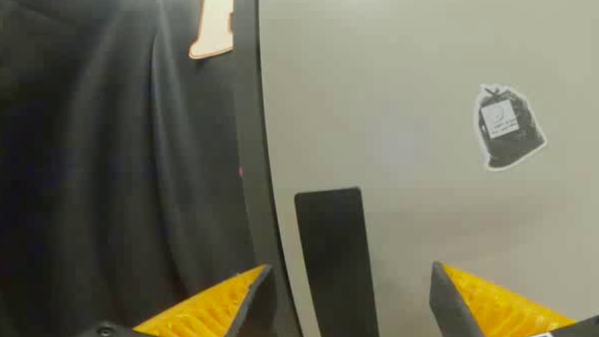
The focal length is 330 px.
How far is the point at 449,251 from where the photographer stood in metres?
0.15

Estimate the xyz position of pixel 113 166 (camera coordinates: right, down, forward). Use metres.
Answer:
(-0.446, 0.007, 0.697)

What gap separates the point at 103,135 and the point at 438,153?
2.453 feet

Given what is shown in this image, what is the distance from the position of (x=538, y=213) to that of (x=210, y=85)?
2.654 feet

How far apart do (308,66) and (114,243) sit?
2.349 feet

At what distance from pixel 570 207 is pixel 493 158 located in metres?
0.06

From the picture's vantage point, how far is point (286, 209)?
178 mm

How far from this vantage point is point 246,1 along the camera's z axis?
6.99 inches

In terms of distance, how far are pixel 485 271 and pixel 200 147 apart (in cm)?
76.3

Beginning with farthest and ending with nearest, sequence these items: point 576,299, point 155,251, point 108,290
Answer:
1. point 155,251
2. point 108,290
3. point 576,299

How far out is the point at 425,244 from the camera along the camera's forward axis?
157 millimetres

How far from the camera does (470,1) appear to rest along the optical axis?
139 millimetres

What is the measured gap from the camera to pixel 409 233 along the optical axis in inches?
6.25

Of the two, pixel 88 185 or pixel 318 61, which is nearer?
pixel 318 61

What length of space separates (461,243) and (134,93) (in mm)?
854

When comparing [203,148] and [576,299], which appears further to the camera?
[203,148]

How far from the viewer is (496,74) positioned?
5.48 inches

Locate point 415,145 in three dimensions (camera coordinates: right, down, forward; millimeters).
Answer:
(57, -13, 155)

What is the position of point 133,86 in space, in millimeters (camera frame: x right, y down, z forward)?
(-449, -231, 770)

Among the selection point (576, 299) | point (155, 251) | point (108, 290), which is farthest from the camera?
point (155, 251)

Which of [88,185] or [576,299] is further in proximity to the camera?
[88,185]

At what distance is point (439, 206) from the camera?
153mm

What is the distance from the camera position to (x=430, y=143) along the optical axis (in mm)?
153
